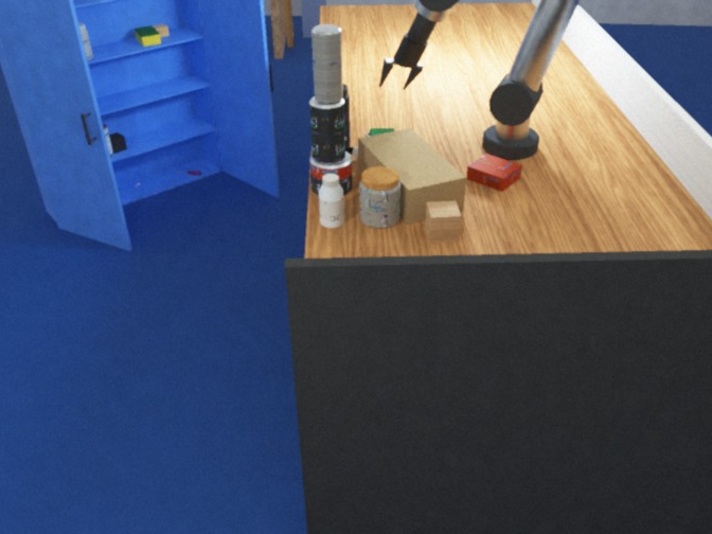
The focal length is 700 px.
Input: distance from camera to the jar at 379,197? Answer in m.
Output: 1.26 m
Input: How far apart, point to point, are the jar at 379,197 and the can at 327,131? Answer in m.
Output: 0.17 m
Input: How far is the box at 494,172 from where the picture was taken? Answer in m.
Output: 1.42 m
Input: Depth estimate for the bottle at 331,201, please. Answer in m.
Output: 1.28 m
